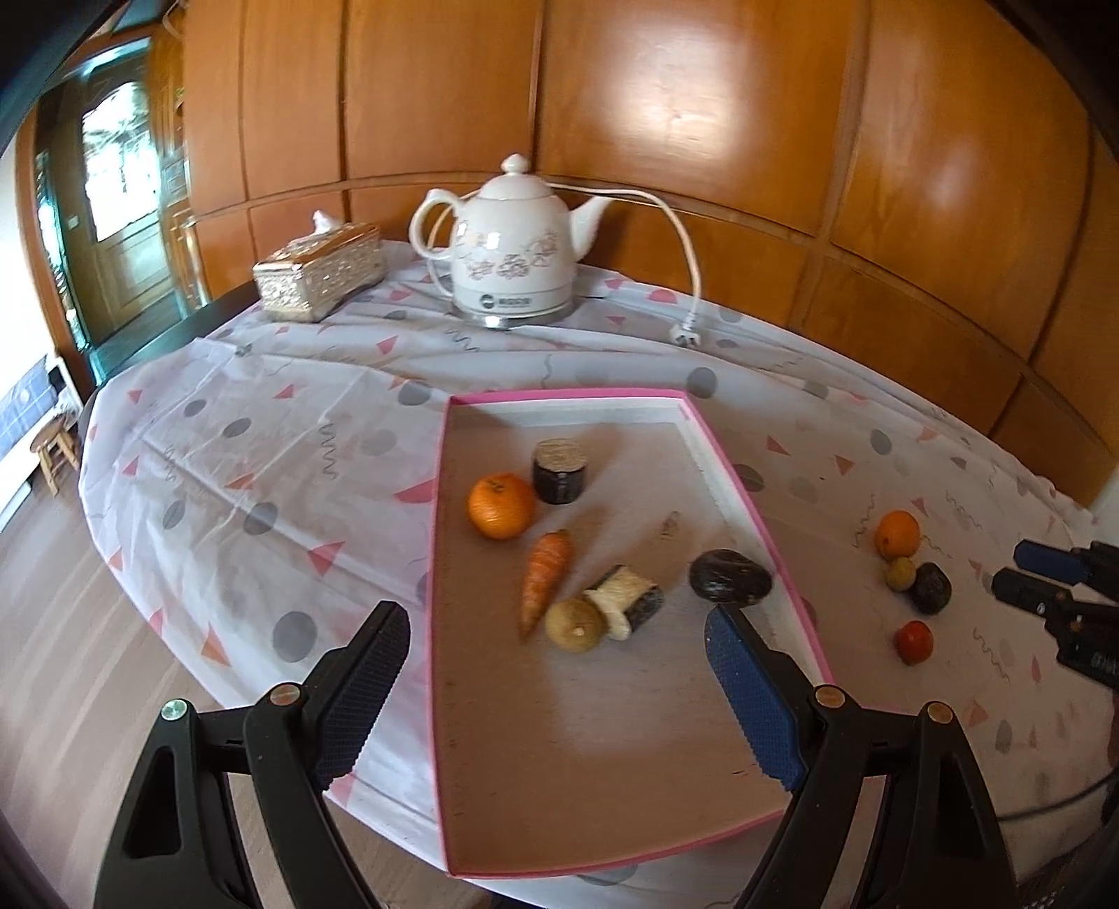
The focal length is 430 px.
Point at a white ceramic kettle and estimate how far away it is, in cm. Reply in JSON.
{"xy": [515, 254], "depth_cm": 40.6}
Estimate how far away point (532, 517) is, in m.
0.247
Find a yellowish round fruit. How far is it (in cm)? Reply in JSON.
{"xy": [575, 625], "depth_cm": 19.8}
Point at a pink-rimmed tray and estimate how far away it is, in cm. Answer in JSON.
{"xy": [695, 489], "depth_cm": 29.7}
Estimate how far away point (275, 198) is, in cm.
62.4
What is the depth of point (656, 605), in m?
0.205
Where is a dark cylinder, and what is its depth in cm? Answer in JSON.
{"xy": [560, 471], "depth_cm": 26.2}
